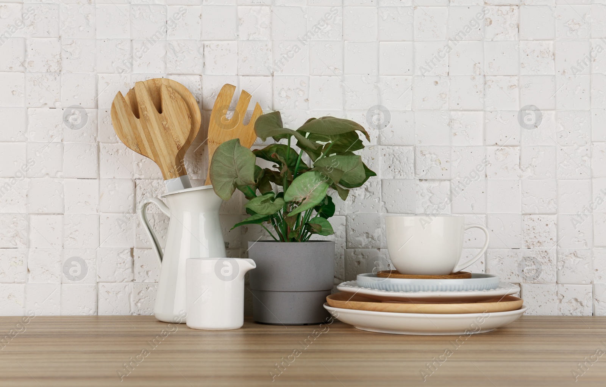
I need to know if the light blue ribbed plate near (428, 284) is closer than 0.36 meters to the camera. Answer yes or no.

No

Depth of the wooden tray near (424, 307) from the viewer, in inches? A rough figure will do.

30 inches

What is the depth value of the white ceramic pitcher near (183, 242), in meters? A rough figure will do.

0.87 meters

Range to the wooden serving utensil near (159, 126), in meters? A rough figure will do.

0.93 meters

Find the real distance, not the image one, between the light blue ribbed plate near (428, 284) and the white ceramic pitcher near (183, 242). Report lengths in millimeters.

340 millimeters

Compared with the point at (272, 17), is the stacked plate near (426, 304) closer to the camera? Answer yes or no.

Yes

